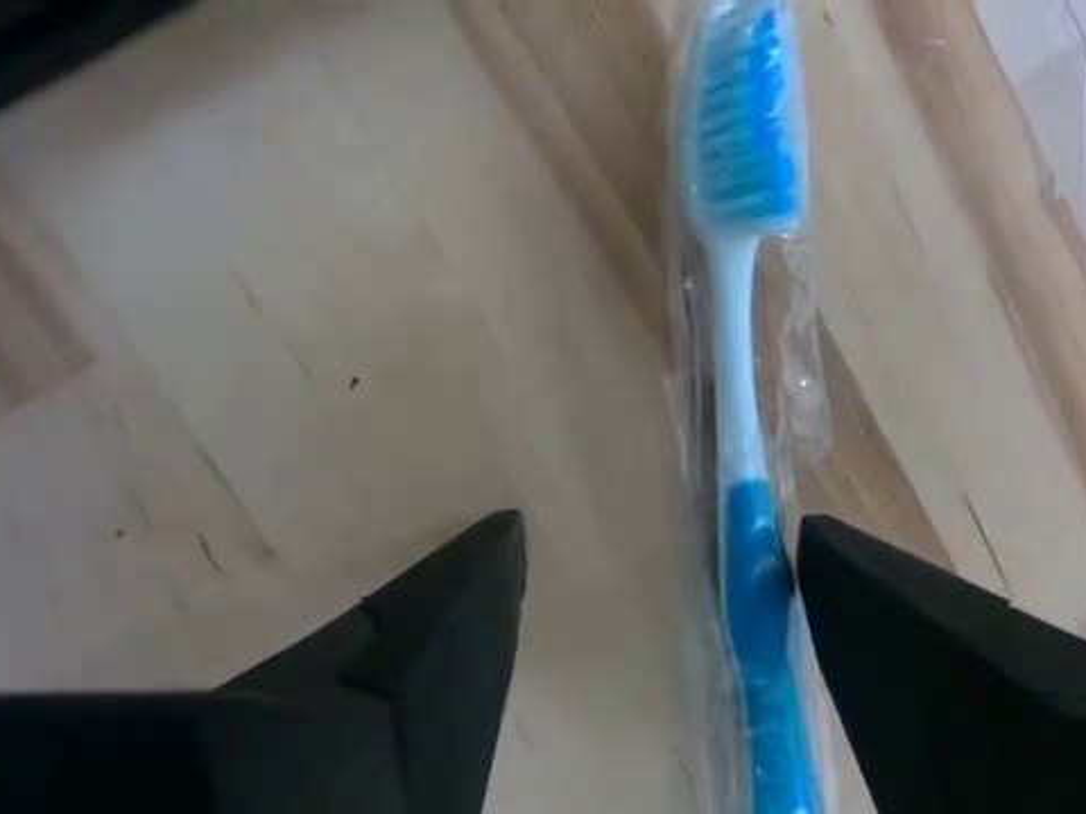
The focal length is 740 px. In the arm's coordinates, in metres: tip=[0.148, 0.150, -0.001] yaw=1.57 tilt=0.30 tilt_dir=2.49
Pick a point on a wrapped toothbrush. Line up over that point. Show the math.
Wrapped toothbrush: pixel (745, 430)
Where the gripper would land: (661, 539)
Gap right in the image ≈ 0.011 m
Gap up in the image ≈ 0.017 m
Image right, in the arm's axes = (cos(yaw), sin(yaw)) = (cos(1.57), sin(1.57)) = (0.001, 1.000)
Image up, in the arm's axes = (-sin(yaw), cos(yaw)) = (-1.000, 0.001)
Move = gap right * image right + gap up * image up = 0.011 * (0.001, 1.000) + 0.017 * (-1.000, 0.001) = (-0.017, 0.011) m
Target = tip + move = (0.148, 0.150) + (-0.017, 0.011) = (0.131, 0.161) m
Length of the move = sqrt((-0.017)^2 + 0.011^2) = 0.02025 m
Lined up to begin with (within 0.02 m)? 0.02025 >= 0.02, so no
